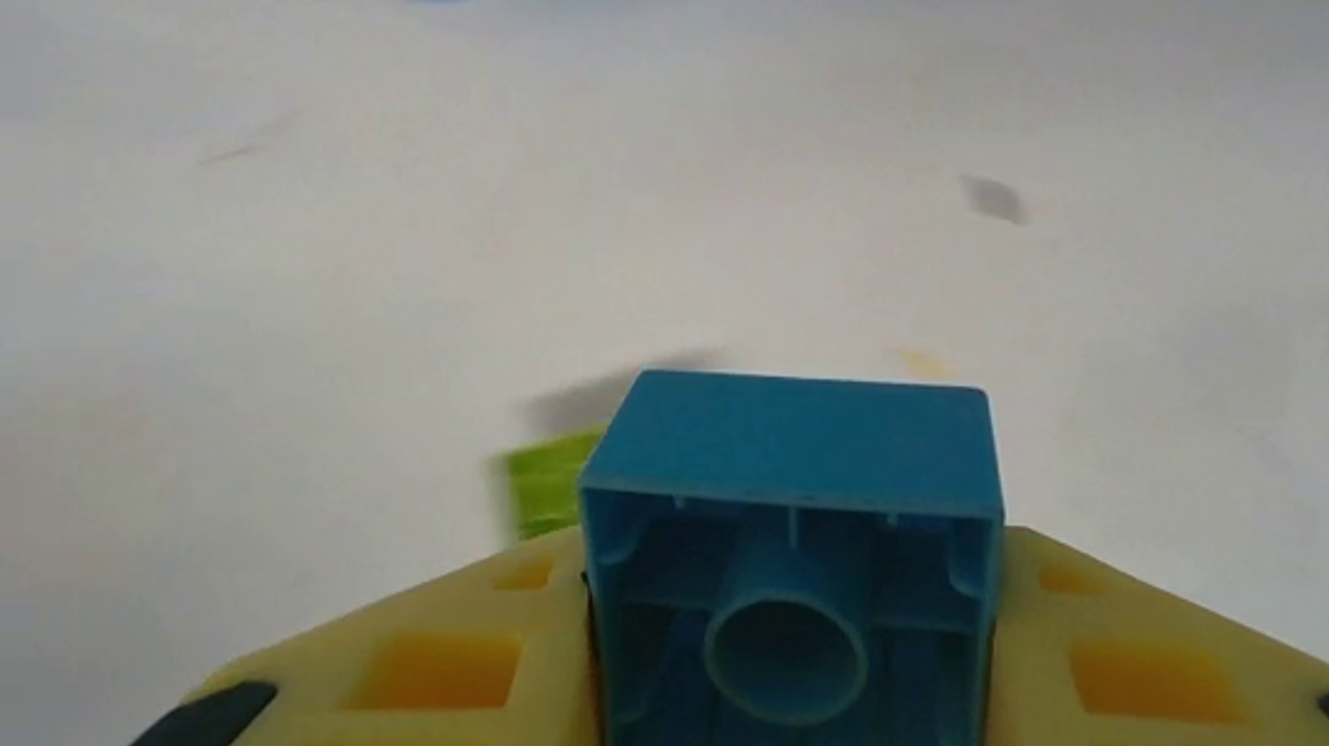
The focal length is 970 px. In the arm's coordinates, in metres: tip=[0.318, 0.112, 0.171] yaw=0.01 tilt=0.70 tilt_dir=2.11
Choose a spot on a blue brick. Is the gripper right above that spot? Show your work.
Blue brick: pixel (789, 497)
Where the gripper would land: (792, 583)
Gap right in the picture ≈ 0.010 m
Gap up in the picture ≈ 0.012 m
Picture right, in the arm's axes = (cos(yaw), sin(yaw)) = (cos(0.01), sin(0.01)) = (1.000, 0.010)
Picture up, in the arm's axes = (-sin(yaw), cos(yaw)) = (-0.010, 1.000)
Move = gap right × picture right + gap up × picture up = 0.010 × (1.000, 0.010) + 0.012 × (-0.010, 1.000) = (0.010, 0.012) m
New position = tip + move = (0.318, 0.112) + (0.010, 0.012) = (0.328, 0.124) m
Length of the move = √(0.010² + 0.012²) = 0.016 m
Lined up (within 0.02 m)? 0.016 < 0.02, so yes
